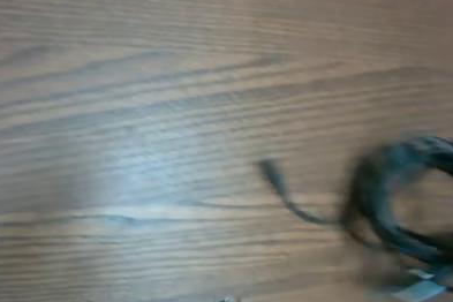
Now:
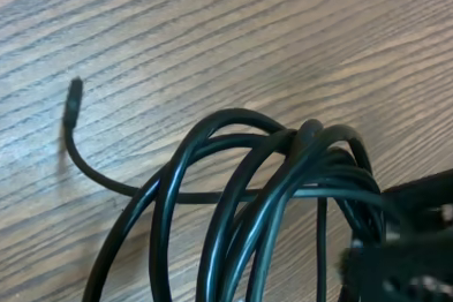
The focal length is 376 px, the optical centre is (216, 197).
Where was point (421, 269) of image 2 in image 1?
moved
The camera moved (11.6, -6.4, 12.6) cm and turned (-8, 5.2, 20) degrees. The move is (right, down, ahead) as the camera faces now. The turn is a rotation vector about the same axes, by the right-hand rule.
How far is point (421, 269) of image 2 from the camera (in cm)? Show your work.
In image 1: it moved, so can't triangulate
Estimated depth ≈ 12.5 cm
